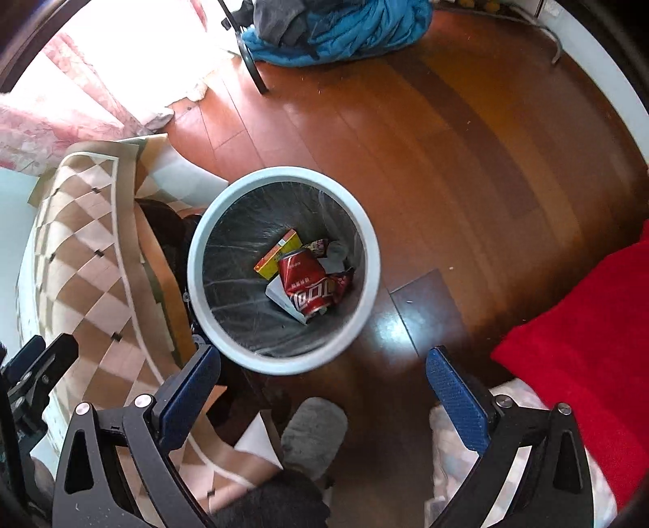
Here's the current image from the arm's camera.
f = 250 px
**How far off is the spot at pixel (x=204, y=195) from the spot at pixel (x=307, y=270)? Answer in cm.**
Roughly 36.0 centimeters in a straight line.

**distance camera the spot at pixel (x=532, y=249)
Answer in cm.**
The depth is 44.9 centimeters.

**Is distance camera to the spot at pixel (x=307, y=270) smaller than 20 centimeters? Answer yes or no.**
No

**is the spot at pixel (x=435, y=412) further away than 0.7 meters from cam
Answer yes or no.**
No

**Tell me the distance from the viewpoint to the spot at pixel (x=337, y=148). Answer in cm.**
The camera is 56.4 centimeters from the spot at pixel (x=337, y=148).

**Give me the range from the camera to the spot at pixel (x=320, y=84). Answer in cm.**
Around 59.0 centimeters.

